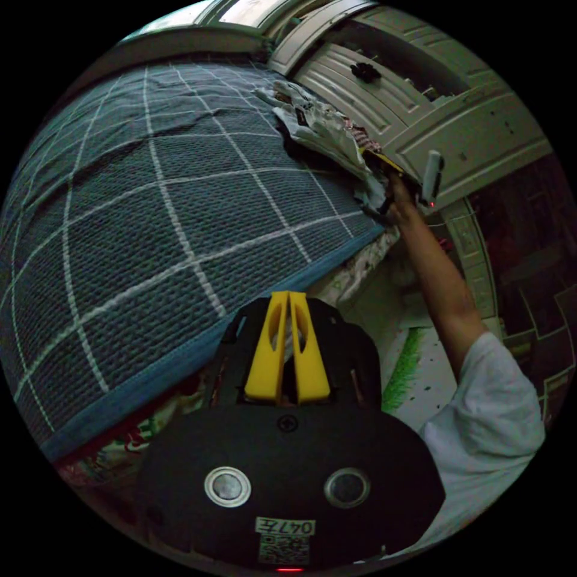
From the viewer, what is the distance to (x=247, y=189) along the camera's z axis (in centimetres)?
31.4

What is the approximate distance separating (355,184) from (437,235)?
2.553 ft

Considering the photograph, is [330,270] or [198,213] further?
[330,270]

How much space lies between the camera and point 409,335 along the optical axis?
1.387 metres

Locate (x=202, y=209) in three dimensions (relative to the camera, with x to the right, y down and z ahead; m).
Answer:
(-0.155, -0.147, 0.251)

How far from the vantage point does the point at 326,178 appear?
481 mm

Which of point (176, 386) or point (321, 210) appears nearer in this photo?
point (176, 386)

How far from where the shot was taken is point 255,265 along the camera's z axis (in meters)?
0.282

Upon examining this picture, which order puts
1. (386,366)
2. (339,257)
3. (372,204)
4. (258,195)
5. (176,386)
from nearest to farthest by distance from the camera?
(176,386) < (258,195) < (339,257) < (372,204) < (386,366)

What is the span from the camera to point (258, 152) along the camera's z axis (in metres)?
0.362

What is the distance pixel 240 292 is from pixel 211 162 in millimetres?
305

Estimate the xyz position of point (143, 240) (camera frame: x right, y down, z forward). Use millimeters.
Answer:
(-219, -80, 189)

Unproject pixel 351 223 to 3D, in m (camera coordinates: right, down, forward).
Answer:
(0.186, -0.215, 0.480)

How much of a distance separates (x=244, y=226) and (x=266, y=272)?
0.095 m

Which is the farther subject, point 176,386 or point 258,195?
point 258,195

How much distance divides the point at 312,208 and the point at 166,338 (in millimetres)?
413

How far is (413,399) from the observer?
0.842m

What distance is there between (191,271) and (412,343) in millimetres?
1711

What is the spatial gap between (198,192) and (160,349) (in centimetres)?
27.3

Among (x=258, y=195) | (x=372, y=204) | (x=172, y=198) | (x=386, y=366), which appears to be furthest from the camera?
(x=386, y=366)

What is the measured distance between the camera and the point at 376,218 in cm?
58.6

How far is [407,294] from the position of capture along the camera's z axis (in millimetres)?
1735

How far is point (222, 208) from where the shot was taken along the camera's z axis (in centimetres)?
27.3
